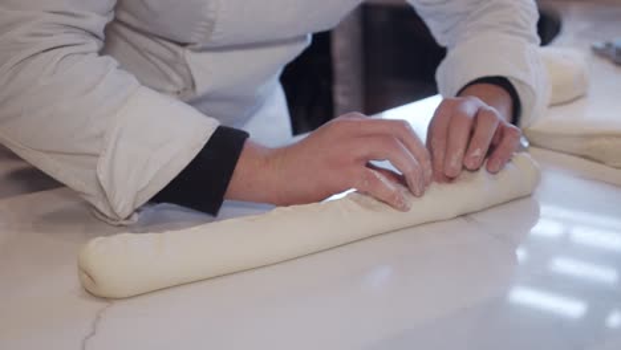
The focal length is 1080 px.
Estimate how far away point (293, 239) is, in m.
1.12
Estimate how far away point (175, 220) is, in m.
1.22
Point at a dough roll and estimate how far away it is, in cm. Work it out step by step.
Position in the image: (281, 233)
Edges: (82, 277), (536, 178)
Size in the image = √((536 - 82)² + (277 - 178)²) = 465 px
Physical size ≈ 48.0 cm
Distance from the camera = focal length · physical size / size in the image = 1080 · 48.0 / 465 = 111.5 cm
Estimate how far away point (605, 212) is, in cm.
120.3
